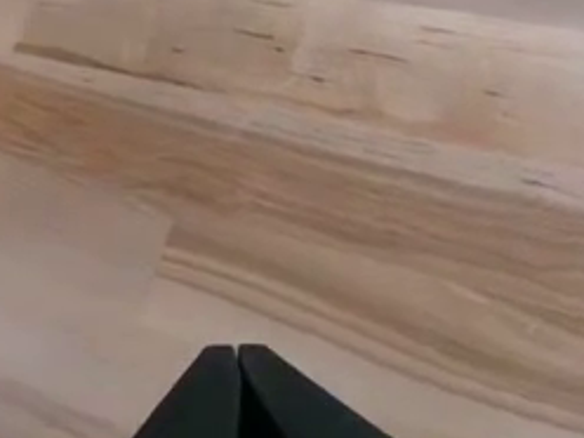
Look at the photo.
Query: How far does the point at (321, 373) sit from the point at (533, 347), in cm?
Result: 6.2
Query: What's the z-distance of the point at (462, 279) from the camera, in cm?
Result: 24.5
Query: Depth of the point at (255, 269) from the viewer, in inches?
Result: 10.2
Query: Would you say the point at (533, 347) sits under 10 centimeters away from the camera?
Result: No
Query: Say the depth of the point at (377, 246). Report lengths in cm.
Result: 25.3
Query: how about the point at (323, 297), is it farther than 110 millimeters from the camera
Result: Yes
